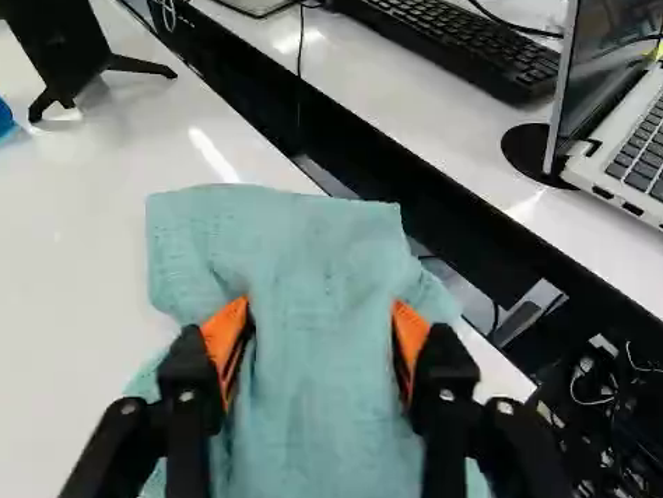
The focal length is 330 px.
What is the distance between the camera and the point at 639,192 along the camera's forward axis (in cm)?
25.4

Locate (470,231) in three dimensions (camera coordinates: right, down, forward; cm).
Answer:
(11.8, -1.5, 29.2)

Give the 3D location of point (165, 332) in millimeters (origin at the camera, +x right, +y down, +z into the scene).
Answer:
(-103, 52, 203)

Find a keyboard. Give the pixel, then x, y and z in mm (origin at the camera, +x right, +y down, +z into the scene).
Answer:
[427,23], at (112, -267, 401)

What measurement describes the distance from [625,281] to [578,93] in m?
0.142

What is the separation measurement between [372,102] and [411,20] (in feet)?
0.454

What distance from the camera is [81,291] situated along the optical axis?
21.6cm

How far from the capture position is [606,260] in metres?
0.242

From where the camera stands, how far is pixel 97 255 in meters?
0.233

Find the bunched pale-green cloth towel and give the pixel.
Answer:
(273,231)

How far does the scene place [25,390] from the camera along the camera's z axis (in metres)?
0.177

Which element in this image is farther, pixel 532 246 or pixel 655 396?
pixel 655 396

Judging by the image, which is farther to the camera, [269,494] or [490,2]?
[490,2]

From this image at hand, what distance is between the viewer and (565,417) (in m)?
0.756

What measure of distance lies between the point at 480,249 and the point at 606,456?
28.80 inches

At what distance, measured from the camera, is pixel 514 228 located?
262mm

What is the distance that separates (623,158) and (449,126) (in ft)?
0.452

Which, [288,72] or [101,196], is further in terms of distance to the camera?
[288,72]

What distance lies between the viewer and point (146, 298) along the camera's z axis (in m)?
0.216
